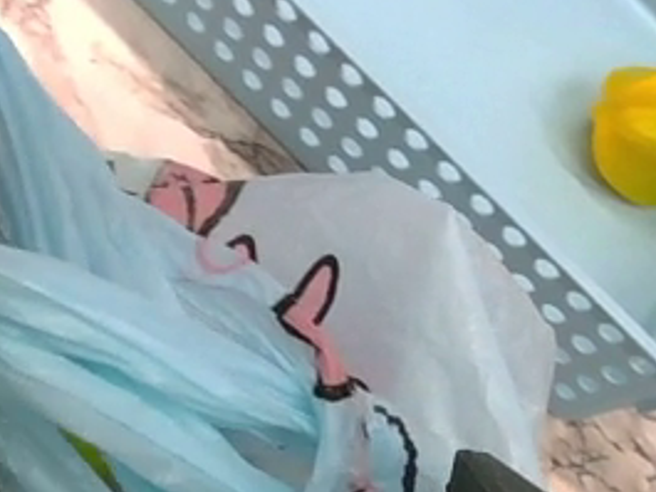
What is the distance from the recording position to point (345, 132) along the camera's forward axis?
34.6 centimetres

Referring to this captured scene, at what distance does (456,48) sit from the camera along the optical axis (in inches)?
16.97

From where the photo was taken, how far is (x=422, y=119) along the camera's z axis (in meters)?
0.314

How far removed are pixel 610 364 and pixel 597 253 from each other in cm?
9.7

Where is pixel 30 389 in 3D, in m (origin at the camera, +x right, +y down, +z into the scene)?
(-0.038, 0.019, 0.122)

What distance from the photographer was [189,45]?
14.93 inches

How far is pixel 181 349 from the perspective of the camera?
0.131 m

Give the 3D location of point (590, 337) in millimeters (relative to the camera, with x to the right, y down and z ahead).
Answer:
(87, 31, 328)

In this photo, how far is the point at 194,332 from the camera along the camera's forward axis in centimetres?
13.4

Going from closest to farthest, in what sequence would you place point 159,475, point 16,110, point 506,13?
point 159,475 < point 16,110 < point 506,13

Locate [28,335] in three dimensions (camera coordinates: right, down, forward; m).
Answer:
(-0.039, 0.011, 0.123)

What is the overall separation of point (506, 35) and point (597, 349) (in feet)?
0.554

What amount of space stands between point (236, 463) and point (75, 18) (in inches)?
11.08

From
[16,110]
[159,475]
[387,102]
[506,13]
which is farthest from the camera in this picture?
[506,13]

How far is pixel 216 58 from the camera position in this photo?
0.372 meters

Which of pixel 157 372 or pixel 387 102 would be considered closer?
pixel 157 372

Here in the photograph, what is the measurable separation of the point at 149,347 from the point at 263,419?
0.020m

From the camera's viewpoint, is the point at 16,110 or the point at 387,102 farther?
the point at 387,102

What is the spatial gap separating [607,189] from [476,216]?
0.129 m

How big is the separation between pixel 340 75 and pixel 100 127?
0.097 meters

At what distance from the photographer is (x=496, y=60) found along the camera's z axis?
1.431 feet

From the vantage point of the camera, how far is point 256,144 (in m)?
0.384
